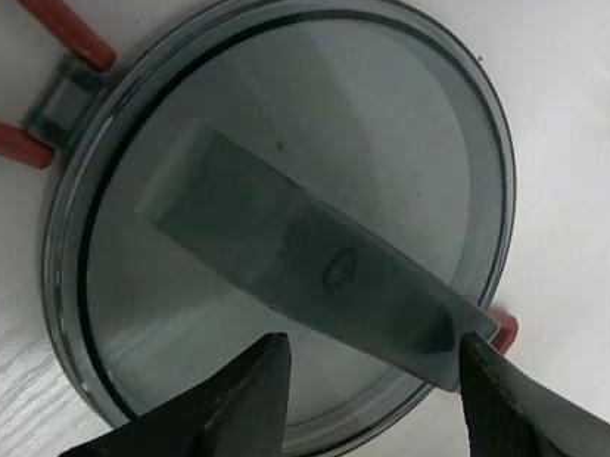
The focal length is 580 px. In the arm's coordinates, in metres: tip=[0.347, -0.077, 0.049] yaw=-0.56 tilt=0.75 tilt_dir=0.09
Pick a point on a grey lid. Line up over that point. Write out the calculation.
Grey lid: pixel (329, 109)
Going straight down, the gripper lands at: (369, 346)
Error right in the image ≈ 0.011 m (measured parallel to the ground, though from here the point appears left of the landing spot)
Error up in the image ≈ 0.053 m
Image right, in the arm's axes = (cos(yaw), sin(yaw)) = (cos(-0.56), sin(-0.56)) = (0.847, -0.531)
Image up, in the arm's axes = (-sin(yaw), cos(yaw)) = (0.531, 0.847)
Move = error right × image right + error up × image up = 0.011 × (0.847, -0.531) + 0.053 × (0.531, 0.847) = (0.037, 0.039) m
Goal = tip + move = (0.347, -0.077) + (0.037, 0.039) = (0.384, -0.038) m
Length of the move = √(0.037² + 0.039²) = 0.054 m
Already lined up (within 0.02 m)? 0.054 ≥ 0.02, so no
